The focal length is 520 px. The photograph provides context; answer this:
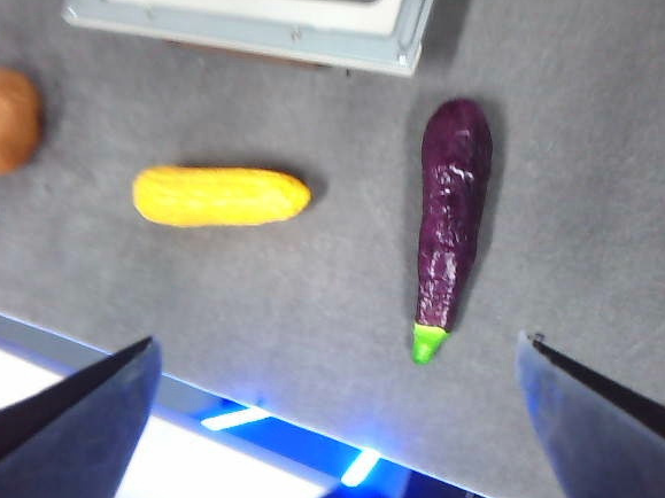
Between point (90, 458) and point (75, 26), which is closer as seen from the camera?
point (90, 458)

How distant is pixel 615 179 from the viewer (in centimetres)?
31.5

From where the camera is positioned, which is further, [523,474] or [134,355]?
[523,474]

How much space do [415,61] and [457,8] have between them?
0.074 m

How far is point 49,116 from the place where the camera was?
1.513ft

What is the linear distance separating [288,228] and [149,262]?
0.121 metres

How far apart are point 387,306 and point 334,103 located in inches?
6.02

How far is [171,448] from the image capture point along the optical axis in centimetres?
39.7

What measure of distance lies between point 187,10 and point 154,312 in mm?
227

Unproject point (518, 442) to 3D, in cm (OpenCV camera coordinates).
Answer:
(11.5, 12.0, 32.0)

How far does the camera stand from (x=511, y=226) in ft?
1.092

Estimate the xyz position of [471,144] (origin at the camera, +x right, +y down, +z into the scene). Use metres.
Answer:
(0.083, -0.063, 0.309)

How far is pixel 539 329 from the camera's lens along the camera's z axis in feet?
1.056

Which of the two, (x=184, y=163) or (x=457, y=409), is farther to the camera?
(x=184, y=163)

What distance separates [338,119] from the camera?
0.377m

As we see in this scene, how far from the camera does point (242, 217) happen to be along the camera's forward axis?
0.363 metres

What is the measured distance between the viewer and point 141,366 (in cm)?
11.4

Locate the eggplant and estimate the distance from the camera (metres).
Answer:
(451, 217), 0.309 metres
